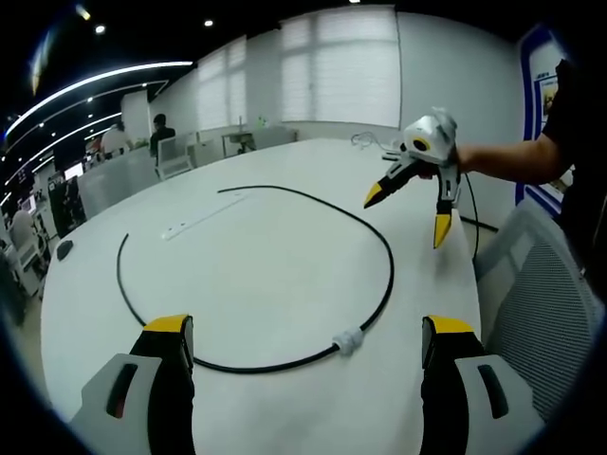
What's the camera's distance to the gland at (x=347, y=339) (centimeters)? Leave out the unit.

18.0

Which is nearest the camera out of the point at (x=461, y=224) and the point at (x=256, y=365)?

point at (x=256, y=365)

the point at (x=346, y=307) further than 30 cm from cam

Nope

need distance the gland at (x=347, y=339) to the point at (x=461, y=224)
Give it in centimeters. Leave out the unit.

44.3

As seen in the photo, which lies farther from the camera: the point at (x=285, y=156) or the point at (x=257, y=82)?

point at (x=257, y=82)

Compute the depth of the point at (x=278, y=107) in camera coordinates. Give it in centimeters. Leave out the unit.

250.4

